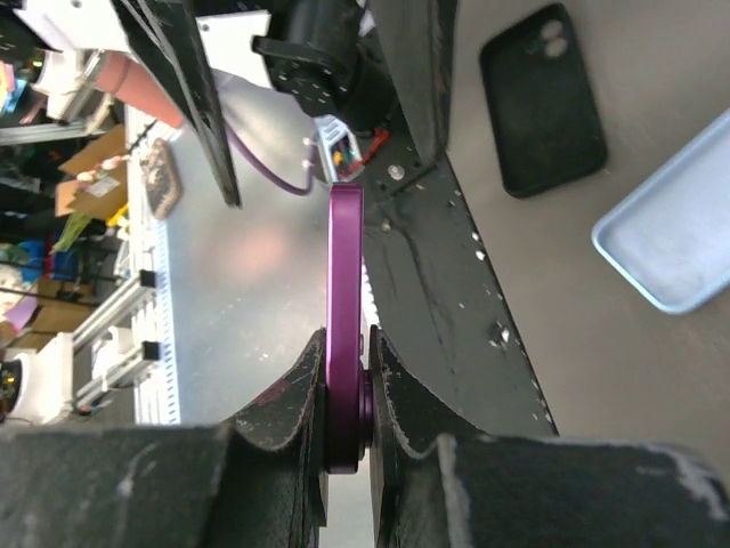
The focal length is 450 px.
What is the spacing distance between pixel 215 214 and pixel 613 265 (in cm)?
50.7

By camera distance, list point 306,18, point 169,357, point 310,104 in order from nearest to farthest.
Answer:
point 306,18 < point 310,104 < point 169,357

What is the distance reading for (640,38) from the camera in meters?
0.32

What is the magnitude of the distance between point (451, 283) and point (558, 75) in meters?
0.18

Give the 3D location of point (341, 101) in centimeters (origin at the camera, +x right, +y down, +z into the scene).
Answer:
(-2.0, -15.4, 39.0)

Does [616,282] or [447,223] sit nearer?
[616,282]

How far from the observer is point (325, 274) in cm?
46.9

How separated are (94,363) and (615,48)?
34.92 inches

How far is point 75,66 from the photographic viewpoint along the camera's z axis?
1.04 metres

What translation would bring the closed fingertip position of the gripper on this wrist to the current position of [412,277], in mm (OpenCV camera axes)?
(46, -20, 250)

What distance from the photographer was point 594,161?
1.027 ft

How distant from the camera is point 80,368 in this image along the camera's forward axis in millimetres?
835

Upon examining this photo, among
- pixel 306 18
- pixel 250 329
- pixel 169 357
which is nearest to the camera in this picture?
pixel 306 18

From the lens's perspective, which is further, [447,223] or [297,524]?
[447,223]

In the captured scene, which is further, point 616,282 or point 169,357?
point 169,357

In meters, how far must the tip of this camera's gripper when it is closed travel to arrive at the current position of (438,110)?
0.08

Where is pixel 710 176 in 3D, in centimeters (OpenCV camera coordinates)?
(21.4, -6.3, 27.3)

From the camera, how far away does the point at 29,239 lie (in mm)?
2612

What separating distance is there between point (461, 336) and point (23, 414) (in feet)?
2.58

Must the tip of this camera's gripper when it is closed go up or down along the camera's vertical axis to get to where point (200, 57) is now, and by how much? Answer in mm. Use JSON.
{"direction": "up", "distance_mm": 81}

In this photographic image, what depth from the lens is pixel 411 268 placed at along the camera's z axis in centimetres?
40.0

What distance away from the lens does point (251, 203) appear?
0.58m

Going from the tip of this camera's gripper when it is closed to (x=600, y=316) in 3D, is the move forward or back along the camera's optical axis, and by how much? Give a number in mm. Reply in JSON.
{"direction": "forward", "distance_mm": 152}

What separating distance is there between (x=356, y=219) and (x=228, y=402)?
487 mm

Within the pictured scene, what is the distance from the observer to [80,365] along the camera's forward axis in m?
0.84

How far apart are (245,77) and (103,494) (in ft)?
1.30

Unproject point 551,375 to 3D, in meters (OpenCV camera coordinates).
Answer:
(0.132, 0.069, 0.314)
